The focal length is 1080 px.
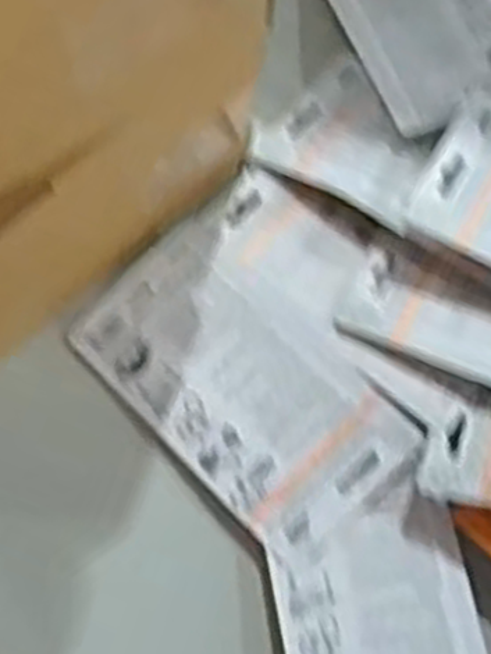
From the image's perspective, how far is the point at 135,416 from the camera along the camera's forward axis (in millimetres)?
647

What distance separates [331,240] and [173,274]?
10.2 centimetres

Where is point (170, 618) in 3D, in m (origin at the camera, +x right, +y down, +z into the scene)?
(-0.043, 0.165, 0.609)

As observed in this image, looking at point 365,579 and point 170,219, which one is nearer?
point 365,579

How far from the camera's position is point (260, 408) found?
2.103ft

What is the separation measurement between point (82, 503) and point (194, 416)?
0.08 metres

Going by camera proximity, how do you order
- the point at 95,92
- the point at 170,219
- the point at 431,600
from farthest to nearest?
the point at 170,219 > the point at 431,600 > the point at 95,92

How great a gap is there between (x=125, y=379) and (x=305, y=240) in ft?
0.47

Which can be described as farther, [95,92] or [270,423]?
[270,423]

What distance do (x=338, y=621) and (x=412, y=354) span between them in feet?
0.53

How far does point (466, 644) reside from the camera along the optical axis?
0.60 m

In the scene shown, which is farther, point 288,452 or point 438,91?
point 438,91

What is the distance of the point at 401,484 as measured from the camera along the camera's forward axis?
2.069ft

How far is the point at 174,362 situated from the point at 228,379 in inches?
1.38

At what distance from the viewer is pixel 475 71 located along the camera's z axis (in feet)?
2.32

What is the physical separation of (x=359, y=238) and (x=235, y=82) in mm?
135

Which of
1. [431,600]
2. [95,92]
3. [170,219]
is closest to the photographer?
[95,92]

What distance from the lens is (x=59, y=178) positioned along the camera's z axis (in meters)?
0.54

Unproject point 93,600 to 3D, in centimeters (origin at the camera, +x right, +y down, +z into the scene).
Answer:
(-8.7, 15.7, 61.5)

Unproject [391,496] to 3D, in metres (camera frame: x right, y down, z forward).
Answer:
(0.083, 0.097, 0.630)

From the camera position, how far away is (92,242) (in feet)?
2.07

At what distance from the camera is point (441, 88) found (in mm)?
699

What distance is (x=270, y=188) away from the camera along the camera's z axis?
0.70 m
